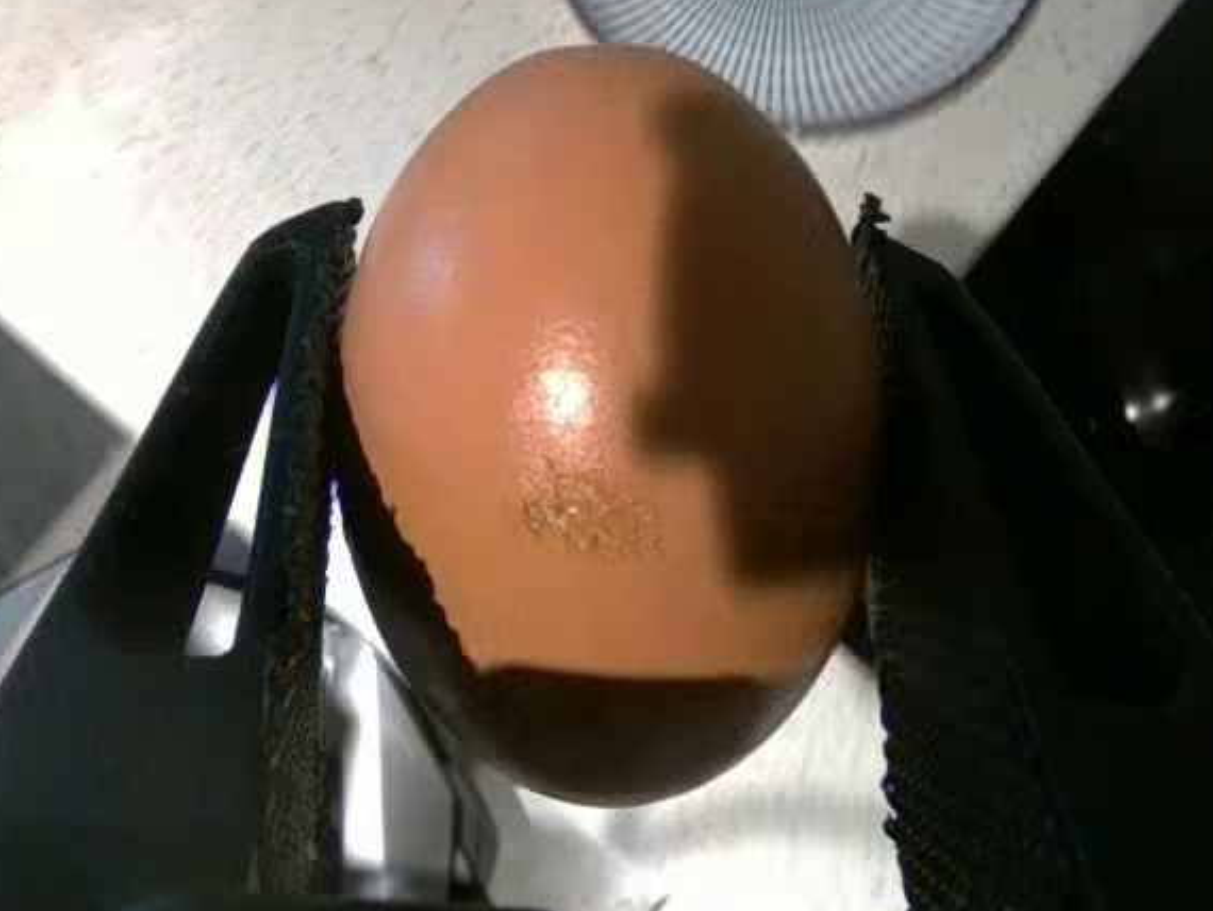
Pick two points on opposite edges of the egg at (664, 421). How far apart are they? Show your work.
Actual size ≈ 3.9 cm
Endpoints: (355, 444), (877, 406)
Size in pixels = √((877 - 355)² + (444 - 406)²) = 523 px
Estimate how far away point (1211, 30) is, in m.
0.484
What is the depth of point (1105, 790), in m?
0.072
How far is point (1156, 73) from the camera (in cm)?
48.5
